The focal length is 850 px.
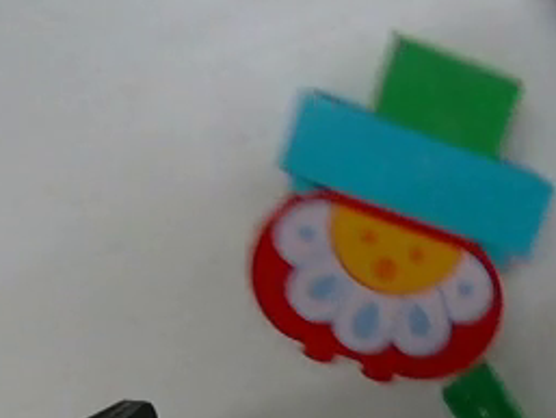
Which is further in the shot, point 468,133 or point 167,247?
point 167,247

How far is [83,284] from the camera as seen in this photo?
0.250m

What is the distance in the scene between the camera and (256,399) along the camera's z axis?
0.248 meters

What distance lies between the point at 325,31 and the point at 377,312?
0.248ft

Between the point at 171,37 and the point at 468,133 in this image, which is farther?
the point at 171,37

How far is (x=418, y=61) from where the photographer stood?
0.656ft

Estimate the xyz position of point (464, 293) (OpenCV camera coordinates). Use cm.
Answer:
(4.5, 2.0, 20.4)

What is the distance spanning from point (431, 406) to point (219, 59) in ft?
0.368

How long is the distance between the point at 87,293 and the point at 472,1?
0.132 meters

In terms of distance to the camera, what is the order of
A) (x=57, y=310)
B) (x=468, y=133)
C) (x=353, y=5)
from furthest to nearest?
(x=57, y=310)
(x=353, y=5)
(x=468, y=133)

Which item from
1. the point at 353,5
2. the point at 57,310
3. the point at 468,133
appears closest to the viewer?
the point at 468,133

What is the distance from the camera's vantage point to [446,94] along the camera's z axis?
0.200 meters

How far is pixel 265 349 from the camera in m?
0.245

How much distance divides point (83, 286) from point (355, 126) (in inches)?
3.80

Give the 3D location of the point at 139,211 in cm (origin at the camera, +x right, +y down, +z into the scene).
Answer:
(-3.7, 0.1, 24.4)

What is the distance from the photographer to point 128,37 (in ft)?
0.782

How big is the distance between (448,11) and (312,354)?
95mm

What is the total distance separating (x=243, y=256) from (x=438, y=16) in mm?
83

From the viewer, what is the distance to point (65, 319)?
0.252 meters

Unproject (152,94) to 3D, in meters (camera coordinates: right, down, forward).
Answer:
(-0.032, -0.030, 0.240)

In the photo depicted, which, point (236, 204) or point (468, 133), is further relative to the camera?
point (236, 204)

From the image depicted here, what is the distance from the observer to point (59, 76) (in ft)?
0.795

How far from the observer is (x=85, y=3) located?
0.239 meters
